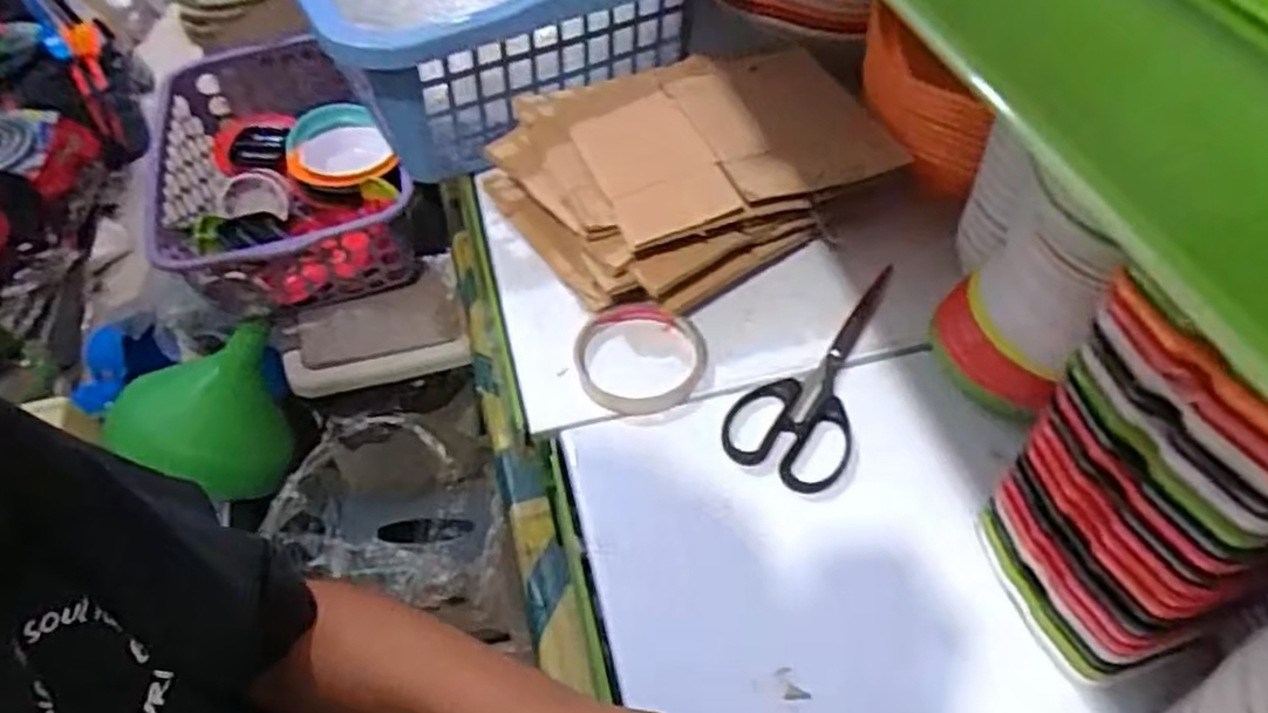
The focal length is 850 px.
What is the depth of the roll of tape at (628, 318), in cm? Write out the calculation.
Edge pixels: (573, 359), (707, 359)
Physical span across the line of sight ≈ 8.7 cm
Span in pixels = 707 − 573 = 134 px
Depth = focal length × physical span ÷ span in pixels = 850 × 8.7 ÷ 134 = 55.2 cm
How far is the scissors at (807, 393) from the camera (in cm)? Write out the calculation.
Edge pixels: (720, 430), (892, 274)
Physical span across the line of sight ≈ 14.9 cm
Span in pixels = √((892 − 720)² + (430 − 274)²) = 232 px
Depth = focal length × physical span ÷ span in pixels = 850 × 14.9 ÷ 232 = 54.6 cm
